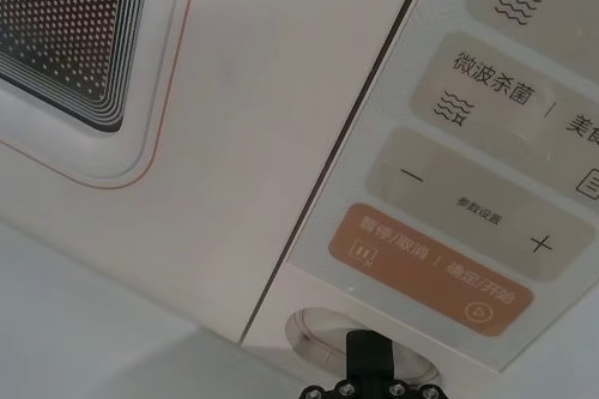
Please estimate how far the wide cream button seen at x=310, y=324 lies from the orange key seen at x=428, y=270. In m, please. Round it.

0.05 m

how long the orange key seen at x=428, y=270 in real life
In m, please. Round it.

0.06 m

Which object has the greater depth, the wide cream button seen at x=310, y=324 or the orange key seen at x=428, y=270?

the wide cream button

